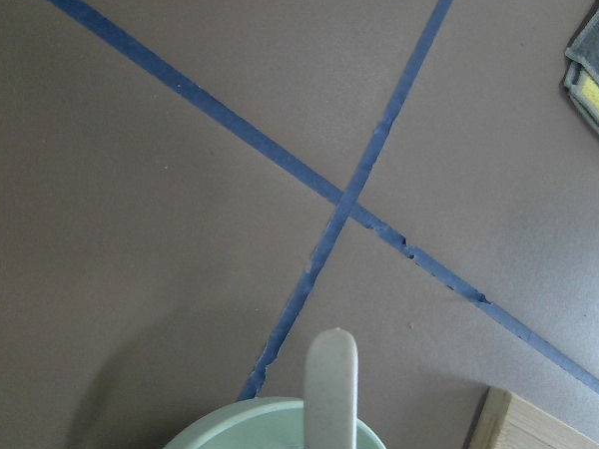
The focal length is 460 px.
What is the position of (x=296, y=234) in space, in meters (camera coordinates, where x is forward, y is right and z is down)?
(0.262, -0.002, 0.006)

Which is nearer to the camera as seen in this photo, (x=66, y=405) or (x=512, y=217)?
(x=66, y=405)

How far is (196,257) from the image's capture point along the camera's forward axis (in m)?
0.236

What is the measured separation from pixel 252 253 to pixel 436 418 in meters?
0.169

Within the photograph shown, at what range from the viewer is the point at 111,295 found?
0.714 ft

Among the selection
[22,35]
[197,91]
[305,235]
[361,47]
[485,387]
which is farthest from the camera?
[485,387]

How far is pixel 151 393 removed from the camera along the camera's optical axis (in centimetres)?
22.4

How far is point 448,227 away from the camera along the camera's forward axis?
0.314 meters

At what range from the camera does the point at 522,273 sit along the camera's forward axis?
0.345 m

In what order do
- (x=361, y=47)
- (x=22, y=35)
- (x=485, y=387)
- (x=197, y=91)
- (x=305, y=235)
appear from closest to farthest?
(x=22, y=35) < (x=197, y=91) < (x=305, y=235) < (x=361, y=47) < (x=485, y=387)

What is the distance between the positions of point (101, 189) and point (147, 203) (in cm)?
2.2

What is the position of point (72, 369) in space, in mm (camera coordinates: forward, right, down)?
(209, -103, 66)

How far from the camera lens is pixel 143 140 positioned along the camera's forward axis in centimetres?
22.6

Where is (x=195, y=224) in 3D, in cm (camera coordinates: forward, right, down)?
(23.6, -5.3, 0.0)

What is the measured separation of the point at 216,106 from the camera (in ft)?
0.797

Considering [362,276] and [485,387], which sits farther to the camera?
[485,387]

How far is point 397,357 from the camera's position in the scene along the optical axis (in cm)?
29.1

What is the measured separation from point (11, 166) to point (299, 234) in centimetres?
14.3

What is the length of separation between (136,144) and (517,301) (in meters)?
0.283

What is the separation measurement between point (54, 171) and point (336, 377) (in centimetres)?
15.4

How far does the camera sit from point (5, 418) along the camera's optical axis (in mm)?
196

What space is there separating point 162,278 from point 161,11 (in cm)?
13.3

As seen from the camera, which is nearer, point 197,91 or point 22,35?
point 22,35
